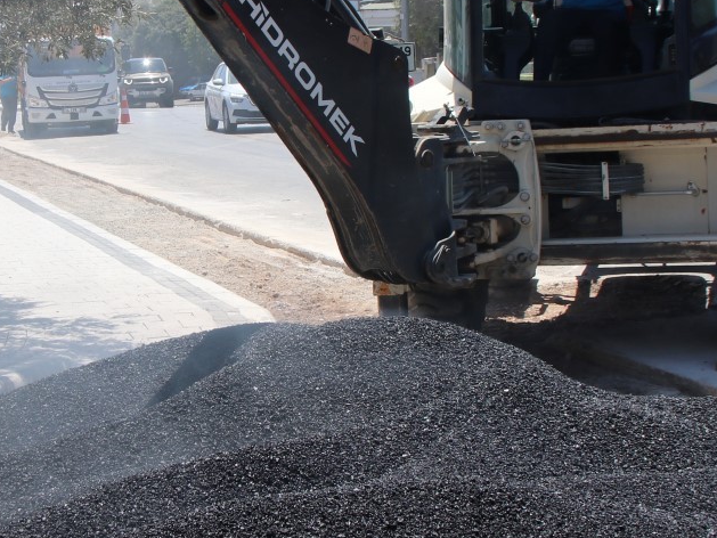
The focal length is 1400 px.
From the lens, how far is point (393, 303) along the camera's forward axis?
819 centimetres

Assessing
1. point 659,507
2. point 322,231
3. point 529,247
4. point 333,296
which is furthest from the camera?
point 322,231

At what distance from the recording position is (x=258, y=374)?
6170 mm

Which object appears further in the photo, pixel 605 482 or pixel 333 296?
pixel 333 296

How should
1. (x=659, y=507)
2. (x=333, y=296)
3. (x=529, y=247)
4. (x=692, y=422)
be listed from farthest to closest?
(x=333, y=296), (x=529, y=247), (x=692, y=422), (x=659, y=507)

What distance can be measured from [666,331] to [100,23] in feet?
15.4

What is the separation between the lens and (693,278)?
1014 cm

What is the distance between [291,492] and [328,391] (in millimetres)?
1155

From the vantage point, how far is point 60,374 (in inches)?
273

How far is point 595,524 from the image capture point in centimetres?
446

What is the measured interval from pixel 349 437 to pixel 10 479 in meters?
1.29

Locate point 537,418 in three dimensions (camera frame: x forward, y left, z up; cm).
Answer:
(560, -71, -59)

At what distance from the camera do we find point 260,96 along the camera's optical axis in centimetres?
610

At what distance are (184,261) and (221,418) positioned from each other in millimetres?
7226

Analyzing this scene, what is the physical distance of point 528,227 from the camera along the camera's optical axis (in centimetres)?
725

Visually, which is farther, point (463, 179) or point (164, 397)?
point (463, 179)

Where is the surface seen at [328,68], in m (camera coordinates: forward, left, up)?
(6.17, 0.13, 0.89)

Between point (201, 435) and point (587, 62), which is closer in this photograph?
point (201, 435)

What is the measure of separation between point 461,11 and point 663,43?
1176mm

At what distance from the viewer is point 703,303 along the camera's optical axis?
9475 mm

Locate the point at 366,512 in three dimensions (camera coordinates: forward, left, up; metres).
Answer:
(4.46, -0.03, -0.76)

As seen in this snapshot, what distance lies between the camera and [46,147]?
30289 mm

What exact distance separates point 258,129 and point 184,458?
27.2 metres
